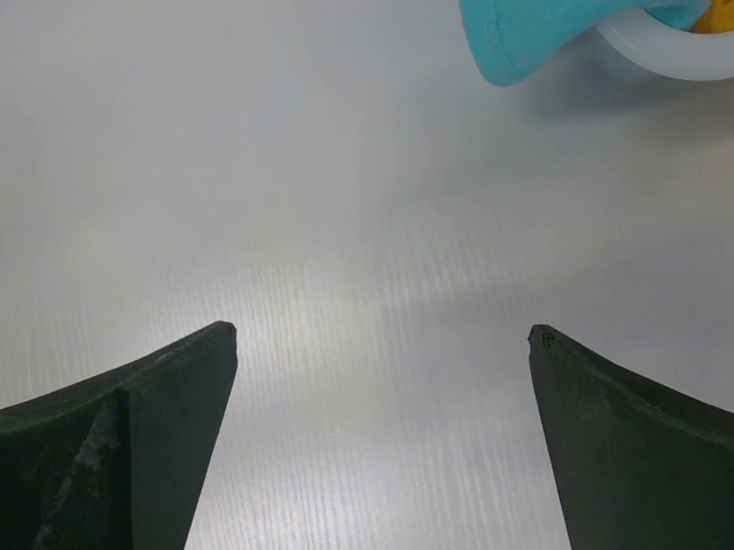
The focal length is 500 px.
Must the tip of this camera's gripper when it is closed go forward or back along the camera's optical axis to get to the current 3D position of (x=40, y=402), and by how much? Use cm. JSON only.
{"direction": "back", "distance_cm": 5.9}

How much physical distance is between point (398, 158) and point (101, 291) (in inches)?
7.17

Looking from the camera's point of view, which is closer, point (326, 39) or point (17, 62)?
point (326, 39)

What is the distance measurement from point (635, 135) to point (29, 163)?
1.112 ft

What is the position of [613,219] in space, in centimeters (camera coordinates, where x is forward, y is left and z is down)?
(24.3, -12.4, -2.8)

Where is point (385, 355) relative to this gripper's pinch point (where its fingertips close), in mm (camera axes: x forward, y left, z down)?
(109, -6, 24)

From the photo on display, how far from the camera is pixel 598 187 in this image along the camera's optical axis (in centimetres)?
24.5

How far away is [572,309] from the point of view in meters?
0.24

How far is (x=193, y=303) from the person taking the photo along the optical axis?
10.97 inches

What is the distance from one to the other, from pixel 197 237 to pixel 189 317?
44 mm

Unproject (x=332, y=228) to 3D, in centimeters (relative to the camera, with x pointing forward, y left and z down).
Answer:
(26.8, 1.8, -2.5)

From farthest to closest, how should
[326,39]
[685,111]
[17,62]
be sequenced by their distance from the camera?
[17,62]
[326,39]
[685,111]

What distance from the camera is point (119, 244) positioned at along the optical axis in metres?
0.29

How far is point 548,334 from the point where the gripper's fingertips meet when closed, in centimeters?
4.9

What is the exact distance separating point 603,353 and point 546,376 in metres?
0.13

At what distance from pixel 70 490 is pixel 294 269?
0.20m

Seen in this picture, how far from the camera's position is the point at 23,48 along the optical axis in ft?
1.00

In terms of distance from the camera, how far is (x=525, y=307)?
248 mm

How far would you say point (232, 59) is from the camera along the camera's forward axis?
28.3 cm

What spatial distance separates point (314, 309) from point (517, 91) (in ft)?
0.52

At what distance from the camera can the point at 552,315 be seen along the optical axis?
0.24 meters

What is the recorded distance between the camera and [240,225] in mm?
277

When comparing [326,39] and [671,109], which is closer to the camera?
[671,109]

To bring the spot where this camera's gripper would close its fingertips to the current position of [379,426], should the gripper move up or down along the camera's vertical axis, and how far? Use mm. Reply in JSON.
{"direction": "down", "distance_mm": 60}

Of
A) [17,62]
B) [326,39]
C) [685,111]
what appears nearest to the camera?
[685,111]

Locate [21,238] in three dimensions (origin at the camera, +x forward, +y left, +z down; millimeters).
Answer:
(299, 200, -21)

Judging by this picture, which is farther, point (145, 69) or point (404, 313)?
point (145, 69)
